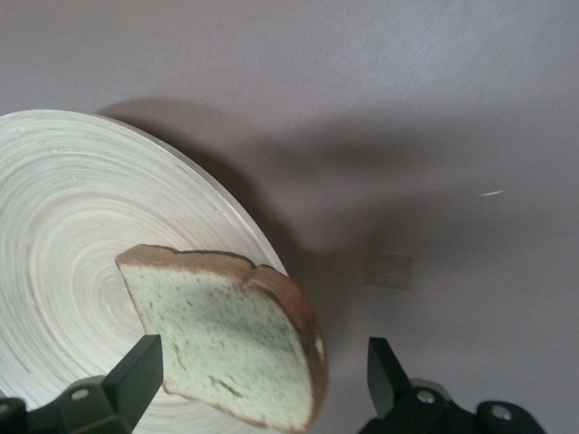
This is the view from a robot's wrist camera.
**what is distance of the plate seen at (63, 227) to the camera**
About 25.3cm

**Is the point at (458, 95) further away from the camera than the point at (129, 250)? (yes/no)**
No

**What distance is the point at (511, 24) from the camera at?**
About 16.2cm

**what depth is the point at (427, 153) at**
About 19.0cm

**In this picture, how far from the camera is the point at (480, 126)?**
About 17.9cm

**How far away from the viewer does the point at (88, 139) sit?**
About 20.0cm

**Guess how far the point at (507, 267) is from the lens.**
About 19.8cm

